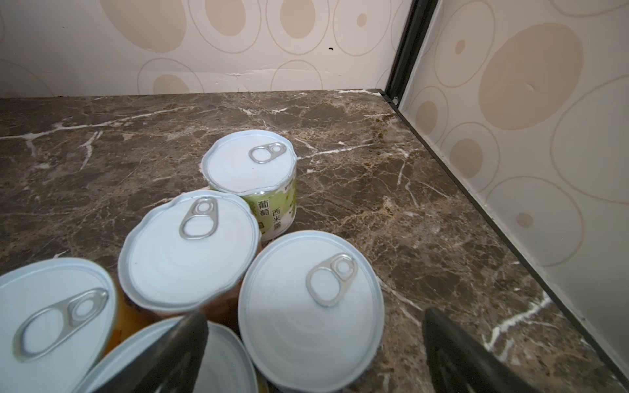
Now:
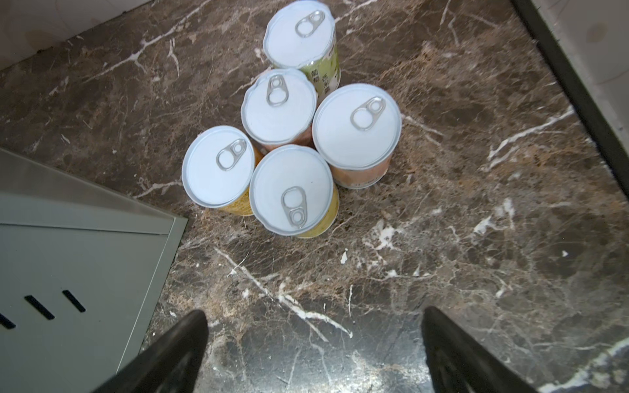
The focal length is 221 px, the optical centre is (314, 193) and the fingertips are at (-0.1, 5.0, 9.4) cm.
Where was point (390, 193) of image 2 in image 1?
out of view
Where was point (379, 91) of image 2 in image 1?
[346, 245]
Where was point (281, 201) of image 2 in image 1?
out of view
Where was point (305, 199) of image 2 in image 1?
out of view
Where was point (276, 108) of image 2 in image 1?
[192, 243]
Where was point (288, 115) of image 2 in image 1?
[207, 257]
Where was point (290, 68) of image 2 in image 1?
[230, 193]
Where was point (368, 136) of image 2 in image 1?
[332, 318]
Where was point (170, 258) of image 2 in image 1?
out of view
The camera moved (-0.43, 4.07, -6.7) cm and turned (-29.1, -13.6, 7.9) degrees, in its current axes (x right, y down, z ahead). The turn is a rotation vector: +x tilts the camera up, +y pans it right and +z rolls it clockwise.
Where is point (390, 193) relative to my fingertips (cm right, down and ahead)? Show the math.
Match in image 1: out of view, so can't triangulate
Estimated depth: about 23.2 cm
Right of the camera: about 8.1 cm
Down from the camera: about -0.1 cm
From the fingertips = (right, down, depth) - fingertips = (8.1, -0.1, 23.2) - (-0.1, 5.0, 9.4) = (8.2, -5.1, 13.8) cm
If I closed now, would that point be between the fingertips? no
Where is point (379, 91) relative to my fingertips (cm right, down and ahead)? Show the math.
Match in image 1: (346, 245)
Lens distortion: small, but non-square pixels can throw off triangulation
Estimated depth: about 19.2 cm
Right of the camera: about 5.7 cm
Down from the camera: about -8.3 cm
From the fingertips = (right, down, depth) - fingertips = (5.7, -8.3, 19.2) - (-0.1, 5.0, 9.4) = (5.8, -13.3, 9.8) cm
If I closed now, would that point be between the fingertips? no
